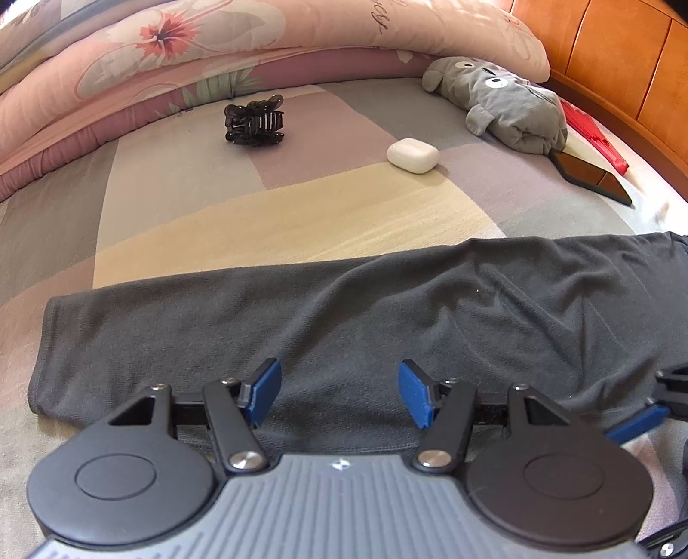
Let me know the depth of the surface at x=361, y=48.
43.0 cm

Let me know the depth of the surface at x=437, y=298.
20.9 cm

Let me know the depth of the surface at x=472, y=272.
22.3 cm

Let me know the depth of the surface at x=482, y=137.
37.0 cm

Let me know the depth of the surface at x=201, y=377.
17.0 cm

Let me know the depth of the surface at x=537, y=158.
35.5 cm

